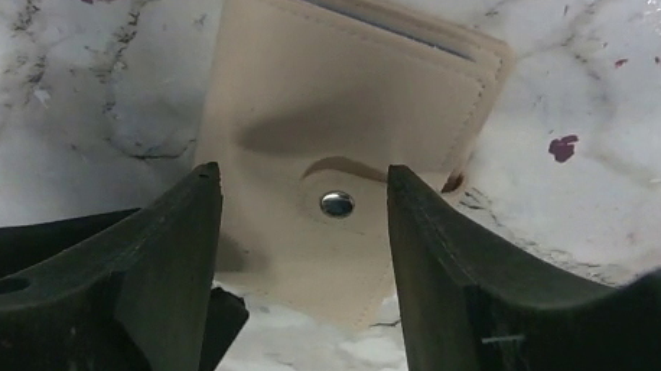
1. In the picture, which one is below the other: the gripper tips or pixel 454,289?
In the picture, pixel 454,289 is below the gripper tips.
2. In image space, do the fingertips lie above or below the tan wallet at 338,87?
The fingertips appear below the tan wallet at 338,87 in the shot.
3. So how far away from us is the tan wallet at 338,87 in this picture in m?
Its depth is about 0.152 m.
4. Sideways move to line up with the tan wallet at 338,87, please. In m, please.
0.010 m to the right, approximately.
